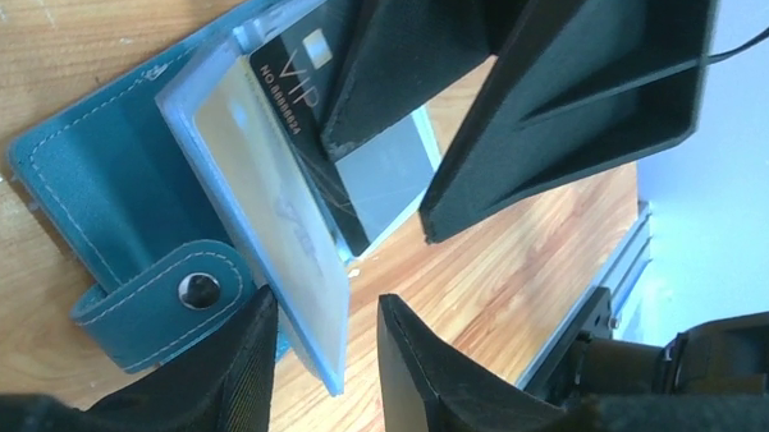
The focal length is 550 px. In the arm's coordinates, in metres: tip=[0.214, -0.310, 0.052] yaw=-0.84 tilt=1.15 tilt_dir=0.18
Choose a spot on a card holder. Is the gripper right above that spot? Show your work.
Card holder: pixel (99, 165)
Where the gripper would land: (304, 300)
Gap right in the picture ≈ -0.045 m
Gap up in the picture ≈ 0.035 m
Picture right, in the arm's axes = (cos(yaw), sin(yaw)) = (cos(-0.84), sin(-0.84)) = (0.667, -0.745)
Picture up, in the arm's axes = (-sin(yaw), cos(yaw)) = (0.745, 0.667)
Move = gap right × picture right + gap up × picture up = -0.045 × (0.667, -0.745) + 0.035 × (0.745, 0.667) = (-0.004, 0.057) m
New position = tip + move = (0.214, -0.310) + (-0.004, 0.057) = (0.210, -0.253) m
Length of the move = √((-0.004)² + 0.057²) = 0.057 m
Lined up (within 0.02 m)? 0.057 ≥ 0.02, so no
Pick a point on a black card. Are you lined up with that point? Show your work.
Black card: pixel (294, 63)
Where the gripper would land: (304, 300)
Gap right in the picture ≈ 0.013 m
Gap up in the picture ≈ 0.074 m
Picture right, in the arm's axes = (cos(yaw), sin(yaw)) = (cos(-0.84), sin(-0.84)) = (0.667, -0.745)
Picture up, in the arm's axes = (-sin(yaw), cos(yaw)) = (0.745, 0.667)
Move = gap right × picture right + gap up × picture up = 0.013 × (0.667, -0.745) + 0.074 × (0.745, 0.667) = (0.064, 0.040) m
New position = tip + move = (0.214, -0.310) + (0.064, 0.040) = (0.278, -0.270) m
Length of the move = √(0.064² + 0.040²) = 0.075 m
Lined up (within 0.02 m)? 0.075 ≥ 0.02, so no
